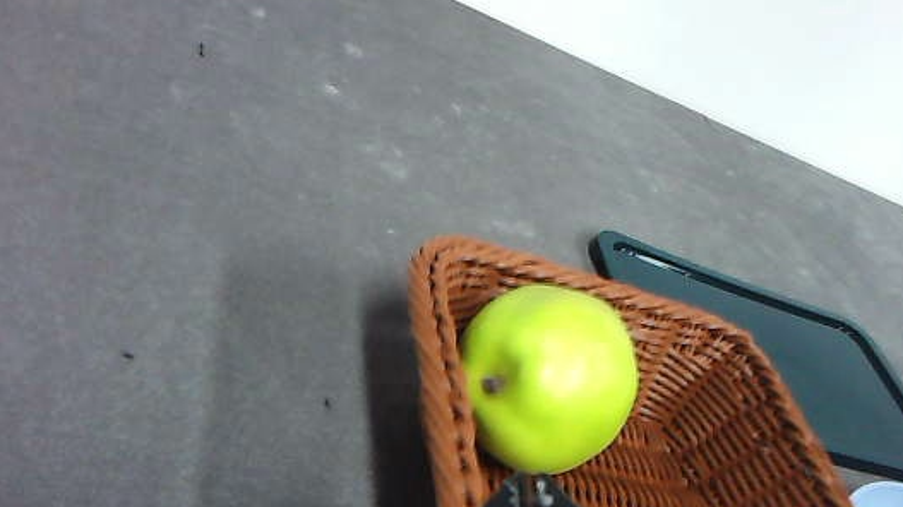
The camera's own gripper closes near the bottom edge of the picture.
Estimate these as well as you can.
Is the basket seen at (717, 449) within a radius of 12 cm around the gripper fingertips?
No.
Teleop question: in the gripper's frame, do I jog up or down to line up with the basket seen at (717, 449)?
down
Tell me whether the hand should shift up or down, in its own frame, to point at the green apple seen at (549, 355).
down
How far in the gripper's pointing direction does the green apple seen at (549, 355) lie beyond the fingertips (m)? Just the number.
0.142
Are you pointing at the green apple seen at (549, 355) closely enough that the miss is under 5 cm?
Yes.
